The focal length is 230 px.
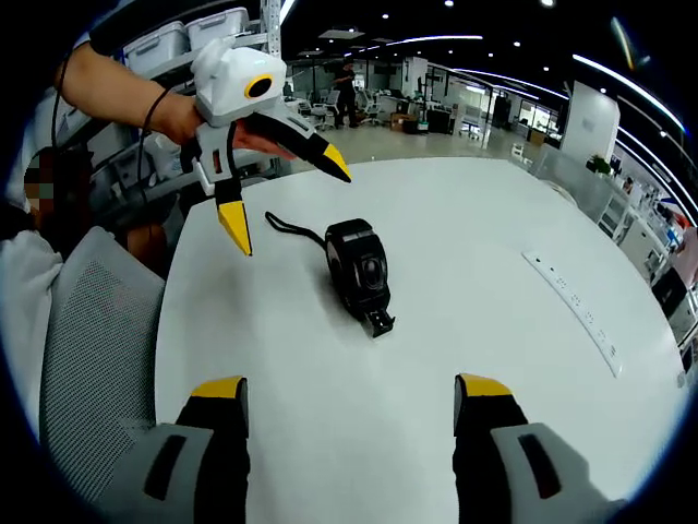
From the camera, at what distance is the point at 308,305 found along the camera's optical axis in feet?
0.862

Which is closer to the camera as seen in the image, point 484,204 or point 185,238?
point 185,238

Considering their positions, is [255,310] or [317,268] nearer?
[255,310]

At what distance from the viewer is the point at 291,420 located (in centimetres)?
17.1

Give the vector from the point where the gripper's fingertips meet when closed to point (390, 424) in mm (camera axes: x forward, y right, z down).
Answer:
(45, 30, 74)

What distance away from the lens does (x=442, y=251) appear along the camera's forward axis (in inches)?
13.00

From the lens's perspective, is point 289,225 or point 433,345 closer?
point 433,345

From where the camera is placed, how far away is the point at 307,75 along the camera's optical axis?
13.152 ft

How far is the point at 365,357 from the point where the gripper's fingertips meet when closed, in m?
0.096

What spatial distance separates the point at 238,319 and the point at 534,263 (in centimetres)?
46.8

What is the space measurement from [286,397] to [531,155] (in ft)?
19.388

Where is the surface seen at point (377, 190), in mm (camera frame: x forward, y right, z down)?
(467, 53, -170)

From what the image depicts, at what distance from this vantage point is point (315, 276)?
29.4cm

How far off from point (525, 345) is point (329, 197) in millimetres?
419

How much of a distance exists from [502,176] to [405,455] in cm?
80.1

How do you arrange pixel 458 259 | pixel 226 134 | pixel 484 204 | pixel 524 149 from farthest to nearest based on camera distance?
pixel 524 149 → pixel 484 204 → pixel 458 259 → pixel 226 134

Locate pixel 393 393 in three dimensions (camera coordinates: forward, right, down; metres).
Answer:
(0.191, 0.037, 0.114)

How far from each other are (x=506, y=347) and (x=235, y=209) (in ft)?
1.039

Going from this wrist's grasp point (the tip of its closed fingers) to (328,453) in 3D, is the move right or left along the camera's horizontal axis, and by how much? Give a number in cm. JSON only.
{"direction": "left", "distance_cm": 2.5}

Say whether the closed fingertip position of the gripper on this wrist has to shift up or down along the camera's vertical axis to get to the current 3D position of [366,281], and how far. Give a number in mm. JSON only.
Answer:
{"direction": "up", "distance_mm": 52}

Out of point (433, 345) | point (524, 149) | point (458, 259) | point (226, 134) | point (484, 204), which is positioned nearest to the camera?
point (226, 134)

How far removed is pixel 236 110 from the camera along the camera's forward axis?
146mm

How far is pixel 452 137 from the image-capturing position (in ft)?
14.044

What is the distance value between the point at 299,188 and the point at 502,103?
657.8cm

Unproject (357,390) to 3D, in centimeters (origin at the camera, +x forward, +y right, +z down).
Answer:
(19.4, 0.4, 11.1)

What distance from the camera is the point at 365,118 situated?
4.542 m

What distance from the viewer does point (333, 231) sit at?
228 millimetres
